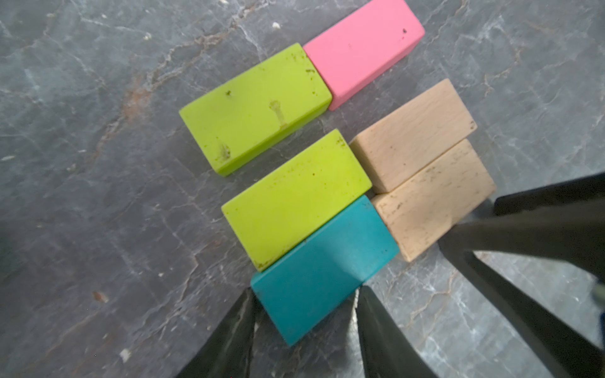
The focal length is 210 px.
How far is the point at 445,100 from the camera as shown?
0.106 m

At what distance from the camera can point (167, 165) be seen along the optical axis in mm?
97

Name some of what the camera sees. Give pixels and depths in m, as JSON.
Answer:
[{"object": "pink block", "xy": [363, 49], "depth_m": 0.102}, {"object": "teal block", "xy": [324, 271], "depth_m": 0.088}]

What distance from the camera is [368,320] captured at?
7.7 centimetres

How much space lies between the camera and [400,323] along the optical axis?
0.345ft

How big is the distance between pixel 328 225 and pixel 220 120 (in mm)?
61

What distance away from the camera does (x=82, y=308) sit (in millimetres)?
87

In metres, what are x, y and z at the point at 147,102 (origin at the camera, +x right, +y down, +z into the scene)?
(-0.074, -0.036, 0.099)

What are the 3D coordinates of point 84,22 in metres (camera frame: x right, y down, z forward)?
(-0.104, -0.071, 0.099)

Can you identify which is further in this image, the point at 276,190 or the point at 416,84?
the point at 416,84

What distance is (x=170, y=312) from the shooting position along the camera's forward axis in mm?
91

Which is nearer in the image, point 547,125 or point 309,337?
point 309,337

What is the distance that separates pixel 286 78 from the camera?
0.310 feet

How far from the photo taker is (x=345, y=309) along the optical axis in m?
0.102

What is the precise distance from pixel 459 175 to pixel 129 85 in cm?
16.2

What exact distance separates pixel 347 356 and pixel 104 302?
10.9 cm

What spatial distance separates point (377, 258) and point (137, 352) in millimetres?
108
